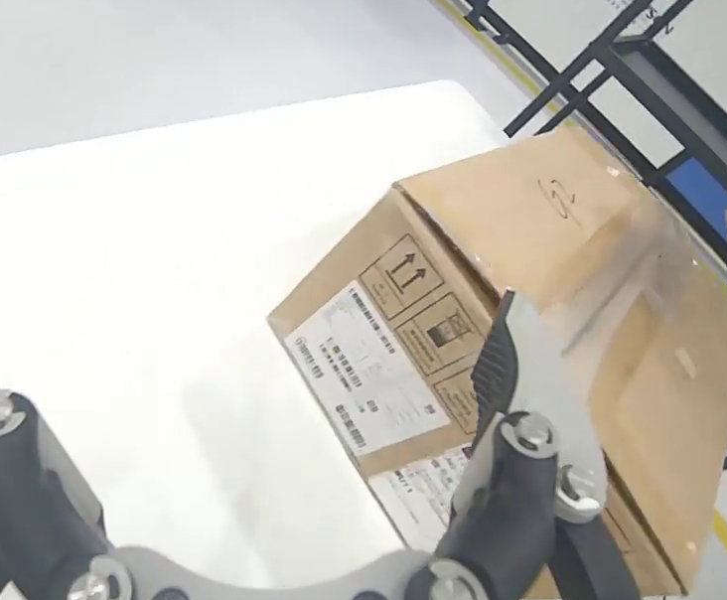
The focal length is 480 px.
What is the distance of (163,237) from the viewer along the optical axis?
0.345 m

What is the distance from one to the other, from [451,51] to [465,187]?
2710 millimetres

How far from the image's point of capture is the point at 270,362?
35.1 centimetres

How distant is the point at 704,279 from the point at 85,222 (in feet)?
1.600

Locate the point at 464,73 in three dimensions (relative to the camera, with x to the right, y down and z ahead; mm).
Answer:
(532, -1196, 2565)

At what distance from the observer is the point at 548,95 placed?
3.155 ft

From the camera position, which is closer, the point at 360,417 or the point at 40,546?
the point at 40,546

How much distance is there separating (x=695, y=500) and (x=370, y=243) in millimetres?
212

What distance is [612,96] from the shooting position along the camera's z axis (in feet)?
9.463

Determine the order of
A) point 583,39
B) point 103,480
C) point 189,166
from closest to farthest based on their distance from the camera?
point 103,480 → point 189,166 → point 583,39

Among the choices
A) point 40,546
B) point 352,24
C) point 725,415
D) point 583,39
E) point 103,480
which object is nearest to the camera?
point 40,546

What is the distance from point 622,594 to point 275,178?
1.384ft

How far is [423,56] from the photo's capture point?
2426 mm

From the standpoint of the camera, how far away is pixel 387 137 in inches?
23.63

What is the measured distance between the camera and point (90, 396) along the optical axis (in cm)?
26.6

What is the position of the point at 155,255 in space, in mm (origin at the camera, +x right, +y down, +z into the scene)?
(-155, -33, 336)

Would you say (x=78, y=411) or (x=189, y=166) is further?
(x=189, y=166)

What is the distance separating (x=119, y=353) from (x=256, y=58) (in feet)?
5.455

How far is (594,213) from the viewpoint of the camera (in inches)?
14.68

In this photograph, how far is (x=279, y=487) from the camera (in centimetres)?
31.2

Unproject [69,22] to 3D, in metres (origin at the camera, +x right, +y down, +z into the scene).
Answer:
(-0.881, -0.847, 1.251)

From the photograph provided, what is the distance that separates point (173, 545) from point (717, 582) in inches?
73.34
